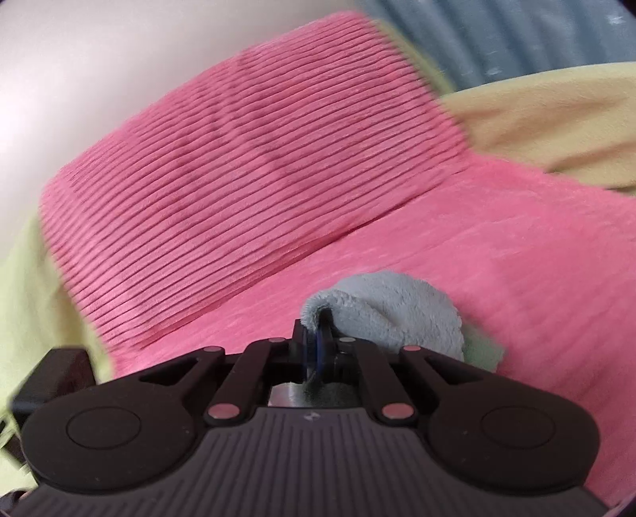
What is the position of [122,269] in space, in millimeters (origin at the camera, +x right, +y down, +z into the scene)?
(-362, 13, 464)

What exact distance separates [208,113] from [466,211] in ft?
1.499

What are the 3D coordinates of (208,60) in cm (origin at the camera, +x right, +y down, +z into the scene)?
(-28.0, -51.9, 59.5)

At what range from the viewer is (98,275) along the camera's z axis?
18.06 inches

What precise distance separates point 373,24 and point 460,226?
1.561 feet

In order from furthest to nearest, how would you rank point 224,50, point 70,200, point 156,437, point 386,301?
1. point 224,50
2. point 70,200
3. point 386,301
4. point 156,437

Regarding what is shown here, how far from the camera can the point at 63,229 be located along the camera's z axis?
0.433m

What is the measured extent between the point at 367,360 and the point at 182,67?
81.4 centimetres

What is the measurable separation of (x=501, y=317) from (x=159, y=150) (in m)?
0.554

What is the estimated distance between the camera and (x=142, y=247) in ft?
1.525

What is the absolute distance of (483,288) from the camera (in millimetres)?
244

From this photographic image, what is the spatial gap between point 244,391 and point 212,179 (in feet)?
1.529

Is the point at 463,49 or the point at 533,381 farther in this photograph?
the point at 463,49

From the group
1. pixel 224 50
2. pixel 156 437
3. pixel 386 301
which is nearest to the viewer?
pixel 156 437

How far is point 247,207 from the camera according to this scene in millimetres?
481

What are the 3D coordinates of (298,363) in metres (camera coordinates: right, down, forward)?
(-0.006, 0.032, 0.089)

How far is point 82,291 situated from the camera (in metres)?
0.460

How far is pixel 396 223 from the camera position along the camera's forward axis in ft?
1.506

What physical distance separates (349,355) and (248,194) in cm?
43.2

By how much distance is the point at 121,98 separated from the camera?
56.3 centimetres

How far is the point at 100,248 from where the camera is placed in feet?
1.480

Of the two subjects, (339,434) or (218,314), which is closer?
(339,434)

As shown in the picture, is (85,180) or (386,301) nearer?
(386,301)
